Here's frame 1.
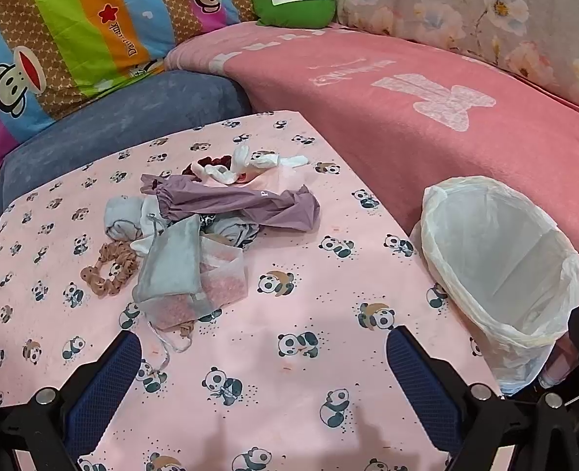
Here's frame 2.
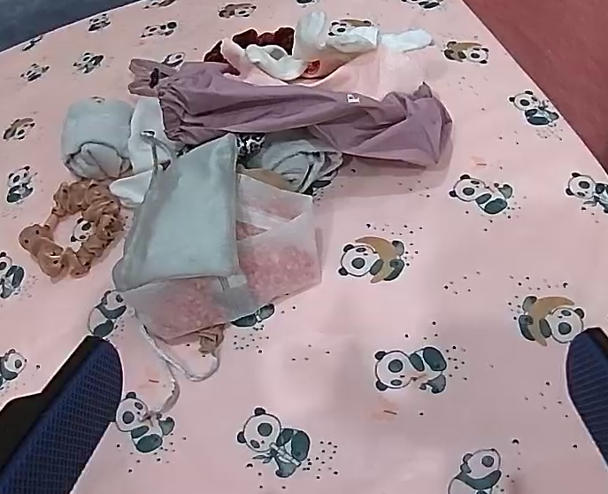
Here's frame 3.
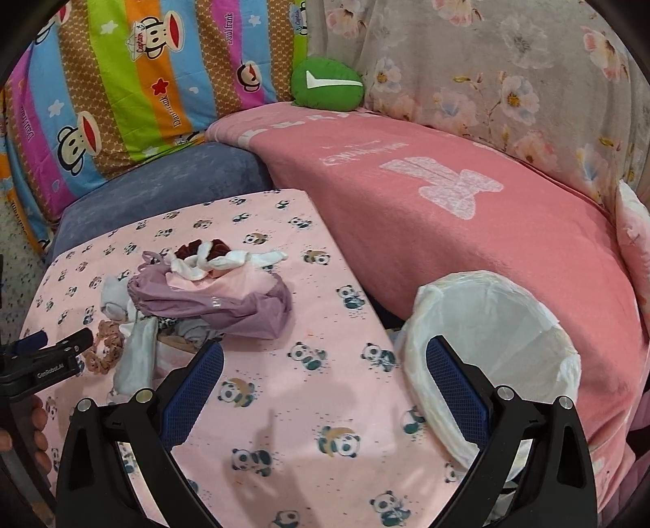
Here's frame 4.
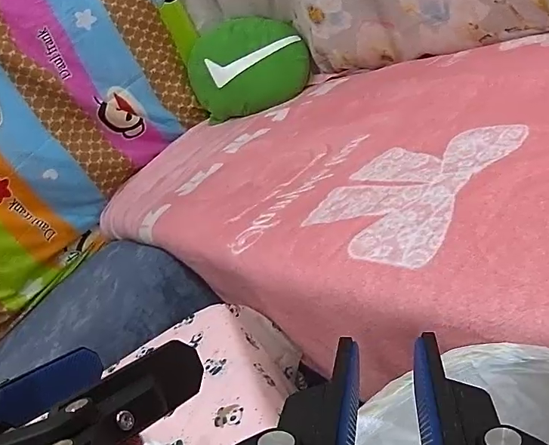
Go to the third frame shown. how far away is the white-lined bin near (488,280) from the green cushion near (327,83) 108.7 centimetres
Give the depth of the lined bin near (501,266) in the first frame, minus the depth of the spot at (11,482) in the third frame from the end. 32.8 centimetres
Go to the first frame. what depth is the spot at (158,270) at 24.8 centimetres
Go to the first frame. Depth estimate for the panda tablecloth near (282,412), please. 20.5 centimetres
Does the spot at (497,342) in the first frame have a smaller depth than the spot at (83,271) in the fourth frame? Yes
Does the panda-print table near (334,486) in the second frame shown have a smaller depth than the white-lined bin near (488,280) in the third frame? Yes
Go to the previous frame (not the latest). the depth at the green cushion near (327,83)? 90.5 centimetres
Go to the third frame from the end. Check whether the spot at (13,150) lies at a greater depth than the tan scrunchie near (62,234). Yes
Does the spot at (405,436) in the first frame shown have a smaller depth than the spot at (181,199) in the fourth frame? Yes
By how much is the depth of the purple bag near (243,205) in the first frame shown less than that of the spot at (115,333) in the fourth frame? 55.7 centimetres
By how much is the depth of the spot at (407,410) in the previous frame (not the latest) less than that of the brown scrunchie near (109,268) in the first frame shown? 11.4 centimetres
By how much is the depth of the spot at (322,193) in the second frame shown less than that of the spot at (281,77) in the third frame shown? 55.9 centimetres
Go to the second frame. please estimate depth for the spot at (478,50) 37.8 centimetres
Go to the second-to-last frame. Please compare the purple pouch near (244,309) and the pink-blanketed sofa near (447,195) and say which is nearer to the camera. The purple pouch
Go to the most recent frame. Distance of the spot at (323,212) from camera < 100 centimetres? Yes
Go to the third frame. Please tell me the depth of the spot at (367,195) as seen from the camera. 41.5 centimetres
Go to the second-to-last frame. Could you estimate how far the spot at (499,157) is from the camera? 61.7 centimetres
